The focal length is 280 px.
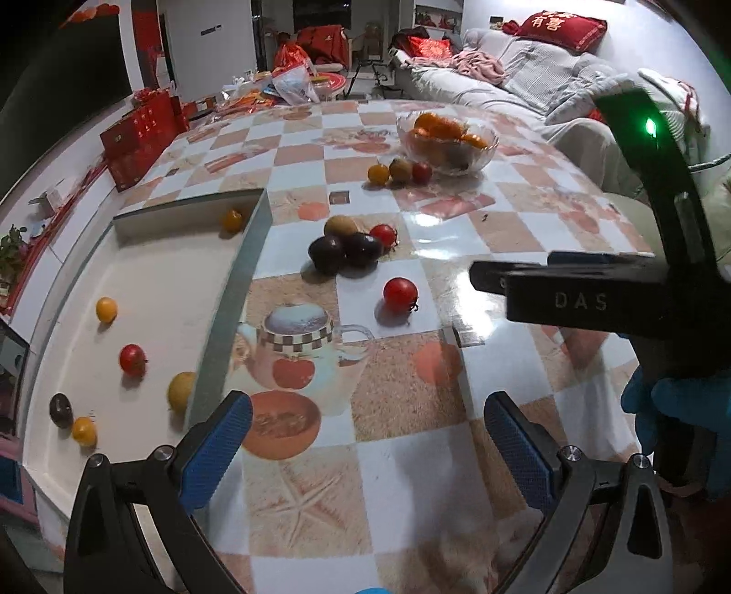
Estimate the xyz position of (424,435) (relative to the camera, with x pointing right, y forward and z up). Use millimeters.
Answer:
(31, 145, -68)

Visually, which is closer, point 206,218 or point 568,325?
point 568,325

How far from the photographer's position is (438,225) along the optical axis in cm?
24.1

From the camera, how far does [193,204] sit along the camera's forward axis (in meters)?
0.22

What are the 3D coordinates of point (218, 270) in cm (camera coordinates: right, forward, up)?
(-12.3, 20.5, 3.4)

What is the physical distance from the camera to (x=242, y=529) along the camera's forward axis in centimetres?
10.8

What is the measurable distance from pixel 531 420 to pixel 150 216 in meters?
0.38

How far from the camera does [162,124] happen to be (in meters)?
1.48

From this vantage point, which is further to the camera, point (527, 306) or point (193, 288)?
point (193, 288)

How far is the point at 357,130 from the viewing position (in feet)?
1.22

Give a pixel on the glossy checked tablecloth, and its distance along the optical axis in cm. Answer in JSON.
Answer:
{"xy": [411, 479], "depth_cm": 13.1}

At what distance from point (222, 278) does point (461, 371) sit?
0.19 m

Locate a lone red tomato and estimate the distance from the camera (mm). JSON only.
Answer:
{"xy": [401, 295], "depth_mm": 177}

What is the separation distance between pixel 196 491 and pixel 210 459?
0.01m

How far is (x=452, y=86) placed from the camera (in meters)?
1.18

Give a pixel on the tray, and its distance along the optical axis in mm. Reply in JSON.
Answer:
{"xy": [237, 269], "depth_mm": 170}

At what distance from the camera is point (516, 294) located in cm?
9.9

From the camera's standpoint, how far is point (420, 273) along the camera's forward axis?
0.21 meters

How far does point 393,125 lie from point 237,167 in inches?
10.07
